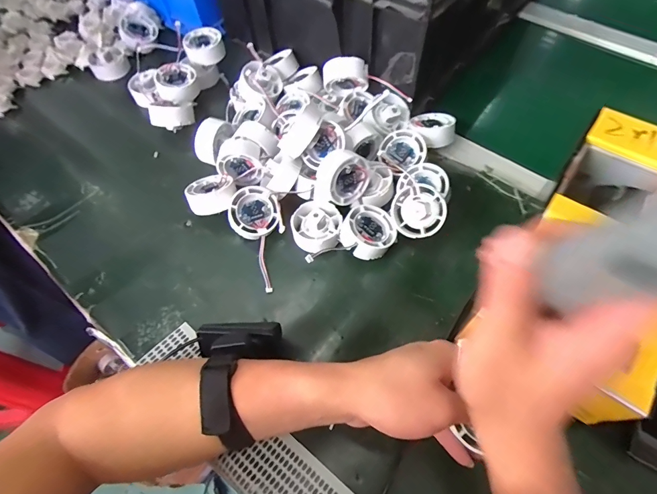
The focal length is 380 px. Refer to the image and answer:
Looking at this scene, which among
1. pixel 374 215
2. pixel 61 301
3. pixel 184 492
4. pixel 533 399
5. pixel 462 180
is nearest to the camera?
pixel 533 399

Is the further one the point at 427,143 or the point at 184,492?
the point at 184,492

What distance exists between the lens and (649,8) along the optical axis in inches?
30.95

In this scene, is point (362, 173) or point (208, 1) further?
point (208, 1)

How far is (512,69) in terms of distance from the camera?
2.623 feet

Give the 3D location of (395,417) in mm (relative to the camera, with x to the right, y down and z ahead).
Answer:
(44, 113, 249)

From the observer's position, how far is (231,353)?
0.300 m

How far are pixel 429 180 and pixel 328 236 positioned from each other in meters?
0.127

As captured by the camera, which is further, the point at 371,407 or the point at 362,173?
the point at 362,173

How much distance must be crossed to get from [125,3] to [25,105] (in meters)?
0.251

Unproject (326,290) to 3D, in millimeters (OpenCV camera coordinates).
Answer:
(-2, 45, 386)

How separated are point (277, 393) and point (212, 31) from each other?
1.663 ft

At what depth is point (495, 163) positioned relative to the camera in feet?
1.507

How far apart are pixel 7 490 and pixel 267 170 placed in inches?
12.92

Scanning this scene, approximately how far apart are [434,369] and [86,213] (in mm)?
445

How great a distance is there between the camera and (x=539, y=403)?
17.4 centimetres

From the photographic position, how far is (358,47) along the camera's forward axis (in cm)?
48.1

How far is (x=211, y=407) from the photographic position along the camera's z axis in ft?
0.880

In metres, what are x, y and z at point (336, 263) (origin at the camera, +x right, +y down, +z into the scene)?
(0.008, 0.018, 0.402)

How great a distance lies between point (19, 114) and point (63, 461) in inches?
21.09

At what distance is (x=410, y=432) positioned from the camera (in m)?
0.249

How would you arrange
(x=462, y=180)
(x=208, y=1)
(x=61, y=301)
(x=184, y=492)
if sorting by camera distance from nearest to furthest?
(x=462, y=180) < (x=208, y=1) < (x=61, y=301) < (x=184, y=492)

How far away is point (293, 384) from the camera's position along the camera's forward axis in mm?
262
